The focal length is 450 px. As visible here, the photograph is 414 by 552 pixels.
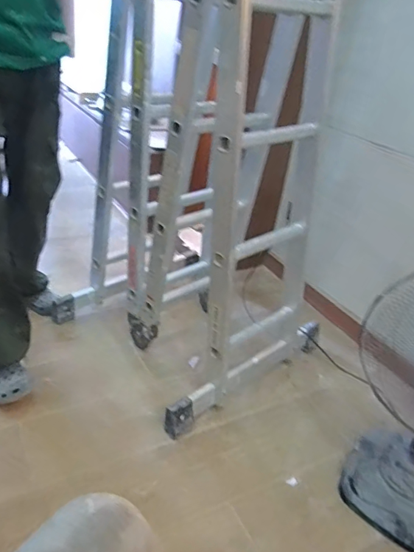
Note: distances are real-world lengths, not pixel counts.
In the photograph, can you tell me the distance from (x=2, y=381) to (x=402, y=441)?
105.7cm

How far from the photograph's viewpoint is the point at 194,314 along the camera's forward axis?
1.601m

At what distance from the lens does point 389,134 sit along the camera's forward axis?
149.3 cm

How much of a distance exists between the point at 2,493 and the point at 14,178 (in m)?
0.807

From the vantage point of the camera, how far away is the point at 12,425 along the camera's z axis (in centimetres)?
112.9

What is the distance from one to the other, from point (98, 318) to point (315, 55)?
40.91 inches

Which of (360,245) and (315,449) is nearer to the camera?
(315,449)

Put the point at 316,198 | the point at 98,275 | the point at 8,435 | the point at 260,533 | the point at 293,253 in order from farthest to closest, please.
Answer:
the point at 316,198
the point at 98,275
the point at 293,253
the point at 8,435
the point at 260,533

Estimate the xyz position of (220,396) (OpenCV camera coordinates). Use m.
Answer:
(0.036, 0.341, 1.273)

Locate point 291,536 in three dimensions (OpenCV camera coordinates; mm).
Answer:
(182, 566, 989)

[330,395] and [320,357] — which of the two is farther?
[320,357]

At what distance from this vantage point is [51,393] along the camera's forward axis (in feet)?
4.089

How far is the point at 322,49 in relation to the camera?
1.099 meters

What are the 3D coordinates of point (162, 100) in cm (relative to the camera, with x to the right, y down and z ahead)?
(-11.6, -44.3, 112.3)

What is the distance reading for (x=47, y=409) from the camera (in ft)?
3.912

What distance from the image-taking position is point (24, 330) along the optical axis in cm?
127.6

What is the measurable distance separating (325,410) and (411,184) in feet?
2.507

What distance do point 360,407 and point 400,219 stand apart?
63.3 cm

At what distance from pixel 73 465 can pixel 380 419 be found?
82.2cm

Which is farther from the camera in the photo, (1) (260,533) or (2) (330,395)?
(2) (330,395)

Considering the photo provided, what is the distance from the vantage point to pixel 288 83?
119.5 cm

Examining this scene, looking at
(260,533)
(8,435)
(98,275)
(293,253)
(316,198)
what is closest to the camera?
(260,533)

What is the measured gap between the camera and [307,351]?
61.35 inches
